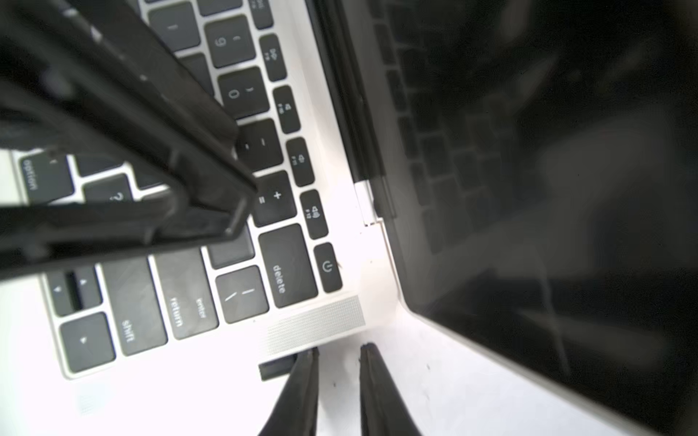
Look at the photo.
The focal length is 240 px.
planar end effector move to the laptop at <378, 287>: right 1.4 cm, up 2.2 cm
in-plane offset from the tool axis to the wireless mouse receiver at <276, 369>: left 2.6 cm, down 0.4 cm
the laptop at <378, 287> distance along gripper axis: 1.2 cm
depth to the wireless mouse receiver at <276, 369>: 9.5 cm
